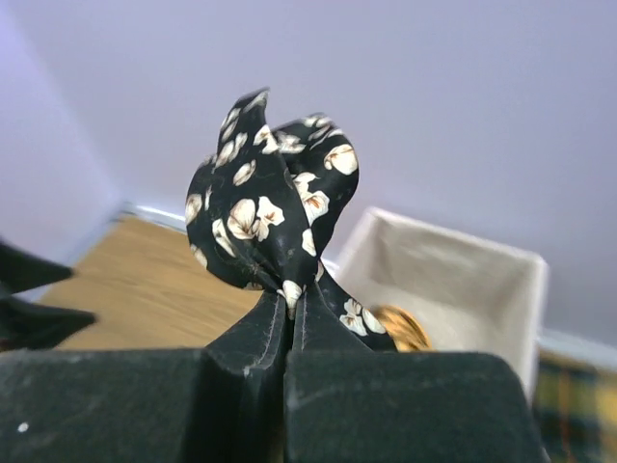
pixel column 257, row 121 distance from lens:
0.152 m
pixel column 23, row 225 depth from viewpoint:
0.747 m
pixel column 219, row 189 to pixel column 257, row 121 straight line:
0.032 m
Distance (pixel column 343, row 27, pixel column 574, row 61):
0.236 m
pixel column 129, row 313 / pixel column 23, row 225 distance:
0.287 m
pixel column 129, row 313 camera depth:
0.714 m
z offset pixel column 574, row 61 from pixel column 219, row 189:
0.211 m
